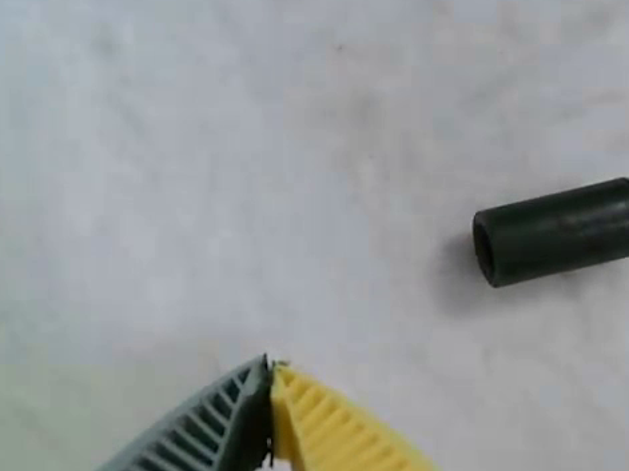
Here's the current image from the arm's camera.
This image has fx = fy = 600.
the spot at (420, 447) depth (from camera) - 5.3 in
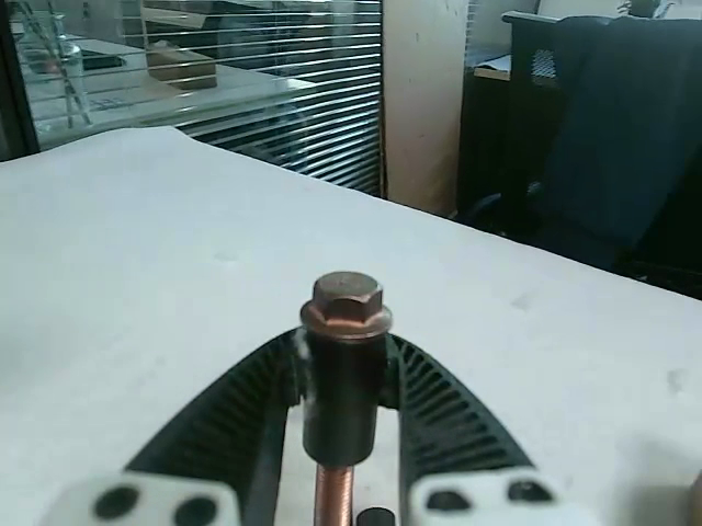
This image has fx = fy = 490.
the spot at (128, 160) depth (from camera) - 23.7 in
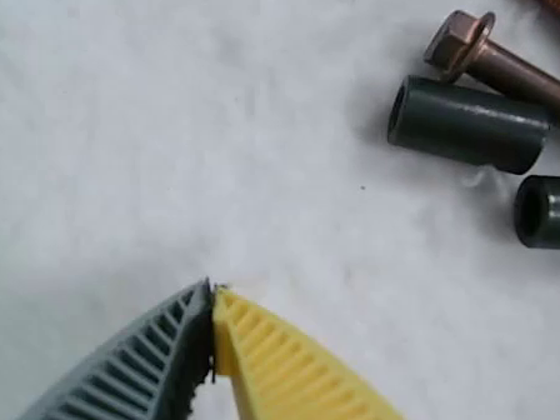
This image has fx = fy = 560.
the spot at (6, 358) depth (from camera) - 5.5 in
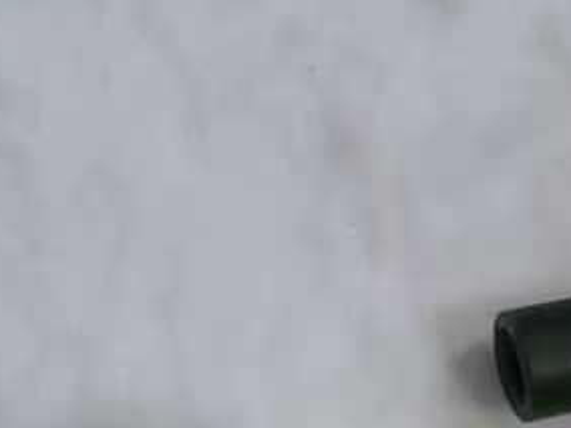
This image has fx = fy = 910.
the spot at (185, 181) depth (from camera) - 6.5 in
